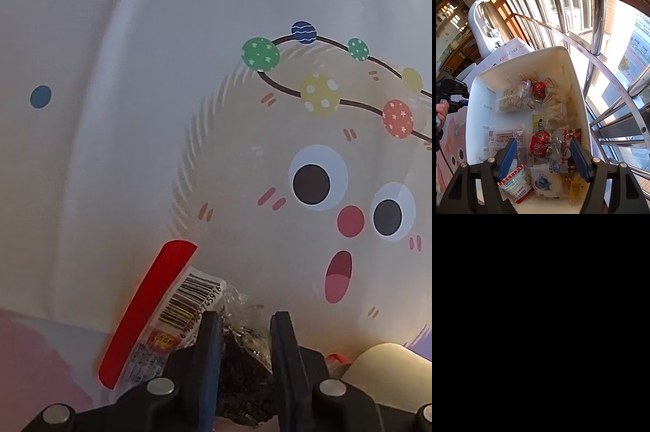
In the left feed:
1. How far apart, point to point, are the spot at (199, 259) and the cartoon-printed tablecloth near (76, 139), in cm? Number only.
7.4
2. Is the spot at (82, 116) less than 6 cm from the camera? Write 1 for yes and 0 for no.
0
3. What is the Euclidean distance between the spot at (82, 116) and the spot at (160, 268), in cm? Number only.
7.2
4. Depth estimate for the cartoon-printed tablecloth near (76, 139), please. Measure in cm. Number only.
13.4
